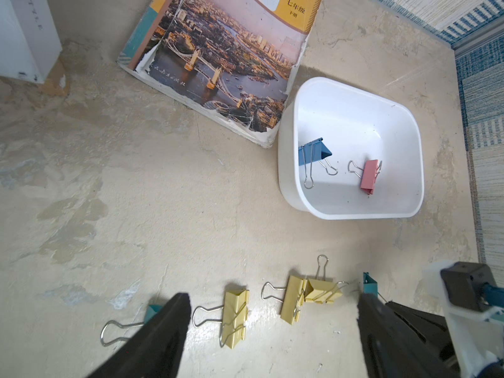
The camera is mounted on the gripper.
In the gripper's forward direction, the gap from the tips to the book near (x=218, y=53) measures 227 mm.
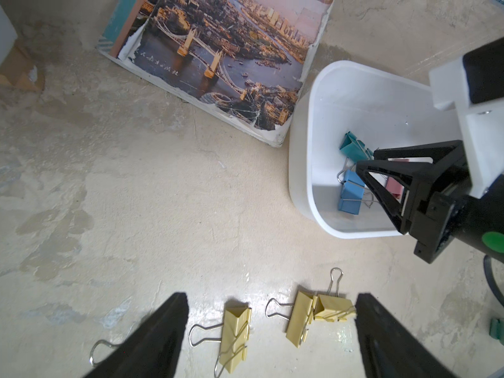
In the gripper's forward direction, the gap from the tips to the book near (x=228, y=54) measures 181 mm.
